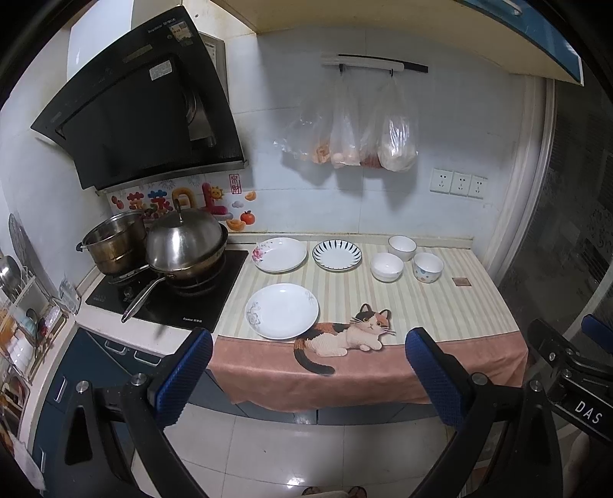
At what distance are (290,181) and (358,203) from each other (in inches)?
10.10

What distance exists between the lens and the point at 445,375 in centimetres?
7.3

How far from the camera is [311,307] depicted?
65.7cm

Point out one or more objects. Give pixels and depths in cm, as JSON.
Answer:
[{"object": "flowered plate", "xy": [281, 254], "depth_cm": 88.6}, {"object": "lid", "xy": [184, 245], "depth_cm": 61.6}, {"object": "spotted bowl", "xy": [428, 267], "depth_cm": 73.6}, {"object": "white plate", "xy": [282, 311], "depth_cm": 66.6}, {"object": "blue-striped plate", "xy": [336, 256], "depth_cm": 86.6}, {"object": "steel pot", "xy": [113, 245], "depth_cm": 62.8}]

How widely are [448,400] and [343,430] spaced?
1.21 metres

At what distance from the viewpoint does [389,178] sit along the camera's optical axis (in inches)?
29.69

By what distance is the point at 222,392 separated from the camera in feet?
2.35

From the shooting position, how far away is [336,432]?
95.0 centimetres

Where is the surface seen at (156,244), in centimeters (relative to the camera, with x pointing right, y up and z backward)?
(-45.1, 4.5, -59.7)

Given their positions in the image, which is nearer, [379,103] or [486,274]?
[379,103]

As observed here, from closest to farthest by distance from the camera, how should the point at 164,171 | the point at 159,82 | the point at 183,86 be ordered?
the point at 159,82 → the point at 183,86 → the point at 164,171

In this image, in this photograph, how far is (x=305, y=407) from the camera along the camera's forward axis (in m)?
0.59

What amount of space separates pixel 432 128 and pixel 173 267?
92.4 cm

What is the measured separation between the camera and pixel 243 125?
66.9 cm

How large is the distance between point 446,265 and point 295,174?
2.167 feet

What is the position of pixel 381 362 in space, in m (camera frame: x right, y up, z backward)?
(0.181, -0.252, -0.522)

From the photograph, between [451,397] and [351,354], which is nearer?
[451,397]

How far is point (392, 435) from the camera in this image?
0.90 m
